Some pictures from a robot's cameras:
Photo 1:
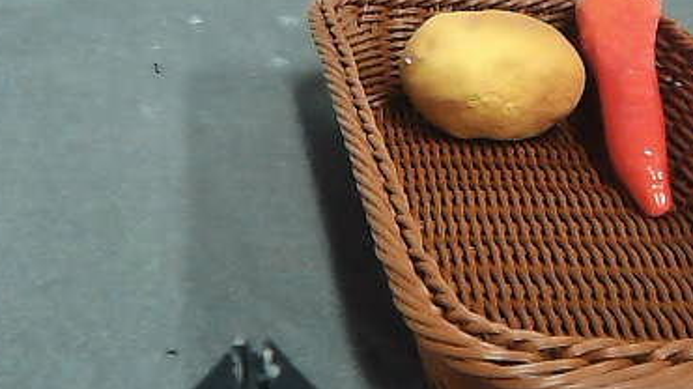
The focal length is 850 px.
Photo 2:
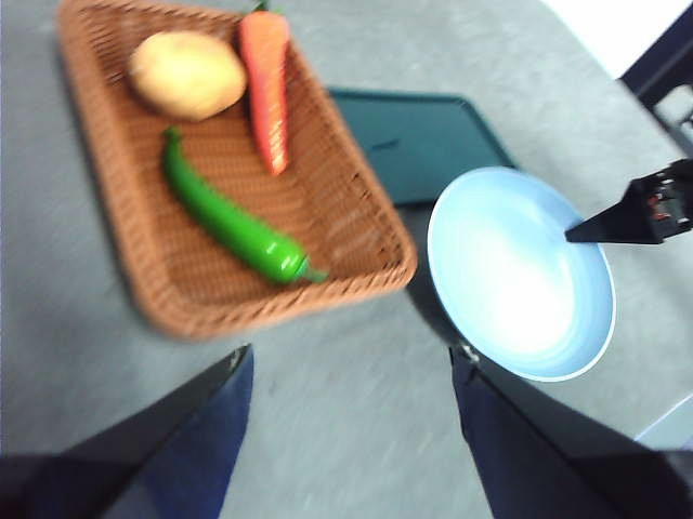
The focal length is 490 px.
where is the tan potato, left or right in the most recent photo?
left
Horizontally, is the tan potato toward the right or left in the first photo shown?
right
